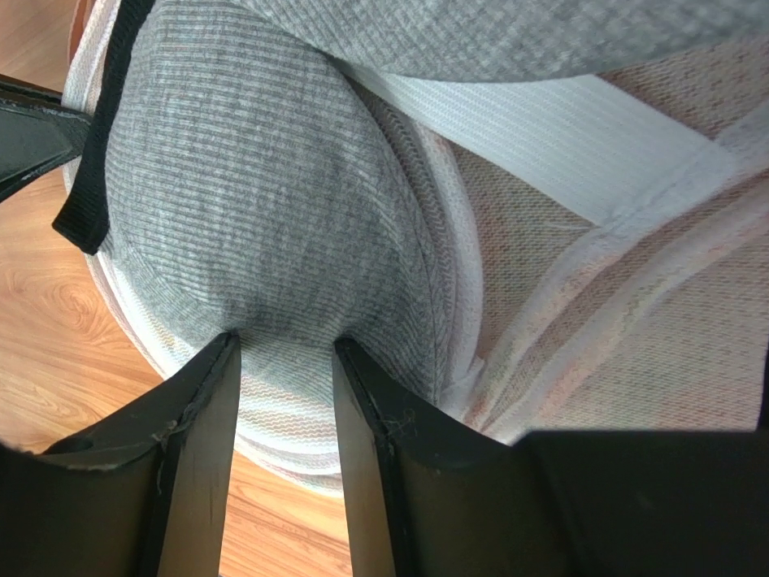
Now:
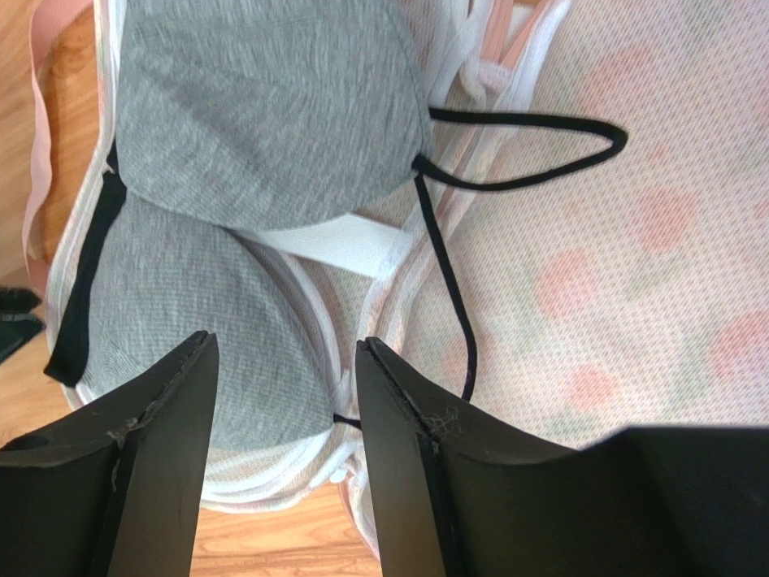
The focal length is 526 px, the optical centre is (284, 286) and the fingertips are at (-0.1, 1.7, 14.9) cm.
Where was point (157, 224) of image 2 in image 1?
[206, 30]
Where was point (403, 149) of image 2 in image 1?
out of view
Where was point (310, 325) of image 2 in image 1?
[448, 269]
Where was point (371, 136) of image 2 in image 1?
out of view
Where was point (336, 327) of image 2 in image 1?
[488, 287]
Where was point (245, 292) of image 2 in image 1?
[346, 188]
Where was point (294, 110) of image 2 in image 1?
out of view
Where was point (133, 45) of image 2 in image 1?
out of view
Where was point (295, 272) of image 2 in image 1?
[439, 173]
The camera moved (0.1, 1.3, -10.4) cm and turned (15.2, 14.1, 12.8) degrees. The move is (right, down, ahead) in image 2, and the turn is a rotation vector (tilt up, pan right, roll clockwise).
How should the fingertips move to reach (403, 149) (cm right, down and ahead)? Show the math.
Same point in image 1: out of view, so can't triangulate
Estimated depth ≈ 19.8 cm
Right of the camera = (x − centre x) × depth / focal length = (403 − 284) × 19.8 / 526 = 4.5 cm
Down from the camera = (y − centre y) × depth / focal length = (149 − 286) × 19.8 / 526 = -5.2 cm
From the fingertips = (right, down, depth) − fingertips = (4.5, -5.2, 19.8) − (-0.1, 1.7, 14.9) = (4.6, -6.9, 4.9) cm
Between the fingers? no
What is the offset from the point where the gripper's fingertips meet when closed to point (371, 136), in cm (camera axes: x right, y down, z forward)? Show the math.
Same point in image 1: out of view, so can't triangulate
Estimated depth ≈ 20.0 cm
Right of the camera = (x − centre x) × depth / focal length = (371 − 284) × 20.0 / 526 = 3.3 cm
Down from the camera = (y − centre y) × depth / focal length = (136 − 286) × 20.0 / 526 = -5.7 cm
From the fingertips = (right, down, depth) − fingertips = (3.3, -5.7, 20.0) − (-0.1, 1.7, 14.9) = (3.4, -7.4, 5.1) cm
Between the fingers? no
